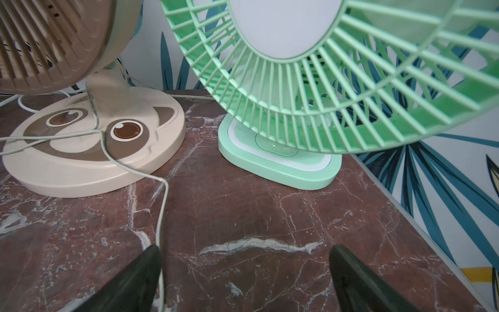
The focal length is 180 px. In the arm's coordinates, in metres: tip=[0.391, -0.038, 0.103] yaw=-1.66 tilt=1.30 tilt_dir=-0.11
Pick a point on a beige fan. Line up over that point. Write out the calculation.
Beige fan: at (81, 161)
Going straight down, the gripper lands at: (238, 295)
Error right in the image ≈ -0.188 m
Error up in the image ≈ 0.107 m
Image right, in the arm's axes = (cos(yaw), sin(yaw)) = (cos(-1.66), sin(-1.66)) = (-0.089, -0.996)
Image up, in the arm's axes = (-sin(yaw), cos(yaw)) = (0.996, -0.089)
Move = error right · image right + error up · image up = -0.188 · (-0.089, -0.996) + 0.107 · (0.996, -0.089) = (0.123, 0.178) m
New position = tip + move = (0.391, -0.038) + (0.123, 0.178) = (0.514, 0.140) m
Distance to move = √(0.123² + 0.178²) = 0.216 m
Already lined up (within 0.02 m)? 0.216 ≥ 0.02, so no
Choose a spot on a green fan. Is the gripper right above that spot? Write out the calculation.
Green fan: at (324, 81)
Going straight down, the gripper lands at: (238, 295)
Error right in the image ≈ 0.039 m
Error up in the image ≈ 0.063 m
Image right, in the arm's axes = (cos(yaw), sin(yaw)) = (cos(-1.66), sin(-1.66)) = (-0.089, -0.996)
Image up, in the arm's axes = (-sin(yaw), cos(yaw)) = (0.996, -0.089)
Move = error right · image right + error up · image up = 0.039 · (-0.089, -0.996) + 0.063 · (0.996, -0.089) = (0.059, -0.044) m
New position = tip + move = (0.391, -0.038) + (0.059, -0.044) = (0.450, -0.082) m
Distance to move = √(0.059² + (-0.044)²) = 0.074 m
Lined up (within 0.02 m)? 0.074 ≥ 0.02, so no
